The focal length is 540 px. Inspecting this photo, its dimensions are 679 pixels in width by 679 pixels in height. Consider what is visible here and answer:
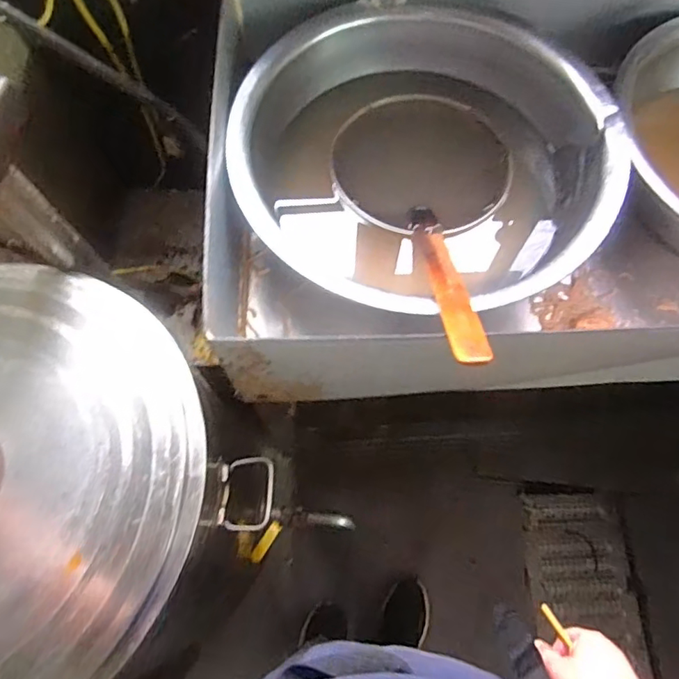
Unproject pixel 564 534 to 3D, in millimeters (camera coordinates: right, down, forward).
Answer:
(563, 481, 1360)

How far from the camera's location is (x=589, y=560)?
1350mm

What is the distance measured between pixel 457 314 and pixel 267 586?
0.950 meters

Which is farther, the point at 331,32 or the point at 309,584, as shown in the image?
the point at 309,584

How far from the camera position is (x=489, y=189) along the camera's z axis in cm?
89.9

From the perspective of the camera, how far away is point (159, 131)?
1078 millimetres

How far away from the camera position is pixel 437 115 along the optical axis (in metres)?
0.901

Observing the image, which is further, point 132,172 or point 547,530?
point 547,530

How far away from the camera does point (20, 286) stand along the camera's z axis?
68.0 centimetres

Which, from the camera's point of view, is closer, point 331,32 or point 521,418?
point 331,32

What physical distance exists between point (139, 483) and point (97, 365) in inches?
5.91

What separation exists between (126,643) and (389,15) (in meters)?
0.885

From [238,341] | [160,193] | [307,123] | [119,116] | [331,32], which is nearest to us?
[238,341]

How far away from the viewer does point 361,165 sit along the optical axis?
926 millimetres

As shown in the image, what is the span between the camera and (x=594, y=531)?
137.5 centimetres

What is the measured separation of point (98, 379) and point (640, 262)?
82.2 cm

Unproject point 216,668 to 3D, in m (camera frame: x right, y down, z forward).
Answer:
(-0.257, 0.693, 1.214)

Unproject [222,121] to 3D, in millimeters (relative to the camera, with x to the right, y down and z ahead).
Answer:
(-158, -301, 738)

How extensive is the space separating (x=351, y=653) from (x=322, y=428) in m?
1.053

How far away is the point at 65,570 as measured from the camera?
0.571 metres

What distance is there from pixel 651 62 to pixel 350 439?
1.098 meters

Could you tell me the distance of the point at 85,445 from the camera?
0.614 metres

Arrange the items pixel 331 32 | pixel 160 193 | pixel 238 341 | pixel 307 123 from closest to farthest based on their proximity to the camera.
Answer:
pixel 238 341, pixel 331 32, pixel 307 123, pixel 160 193
